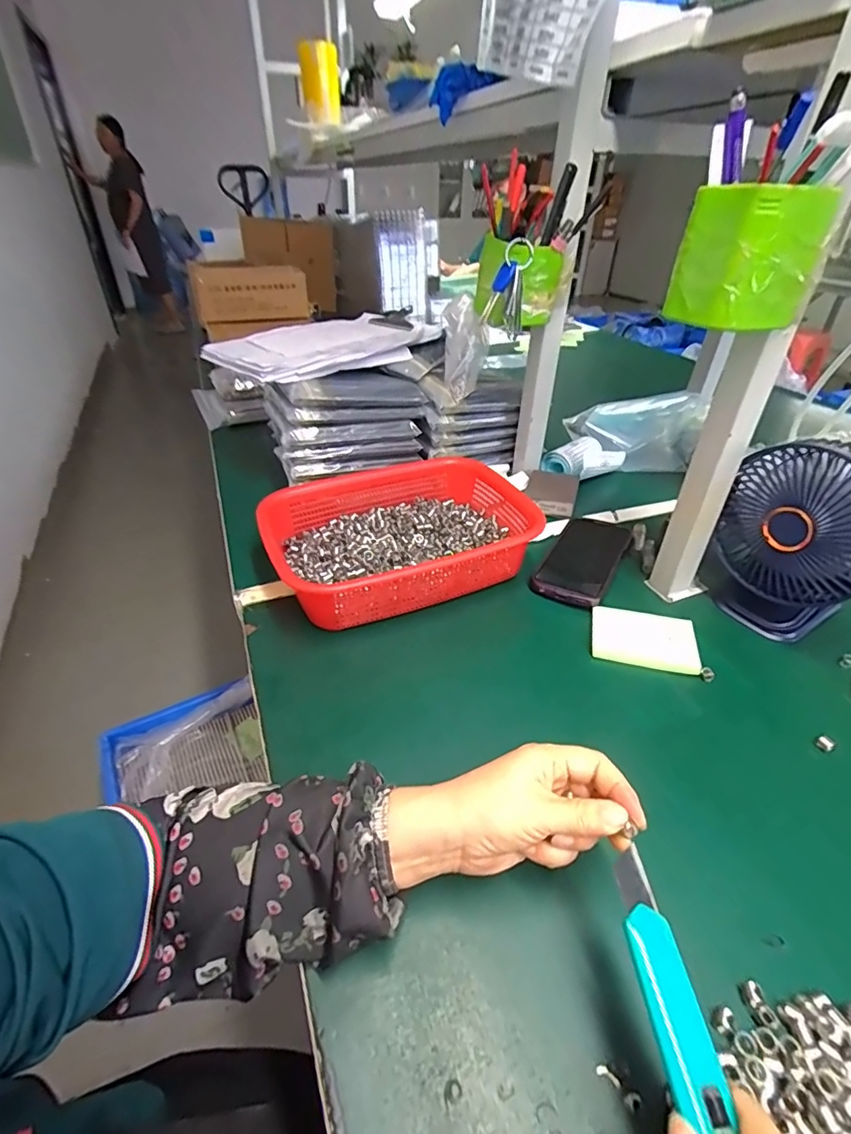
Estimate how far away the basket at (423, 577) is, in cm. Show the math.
Endpoints: (275, 574), (537, 505)
Physical size ≈ 31.2 cm
Size in pixels = √((537 − 275)² + (574 − 505)²) = 271 px
Focal length ≈ 500 px
Distance from the camera = focal length × physical size ÷ size in pixels = 500 × 31.2 ÷ 271 = 57.6 cm
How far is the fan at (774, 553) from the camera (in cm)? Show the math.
Endpoints: (783, 443), (781, 642)
Physical size ≈ 19.1 cm
Size in pixels = √((783 − 781)² + (642 − 443)²) = 199 px
Distance from the camera = focal length × physical size ÷ size in pixels = 500 × 19.1 ÷ 199 = 48.0 cm
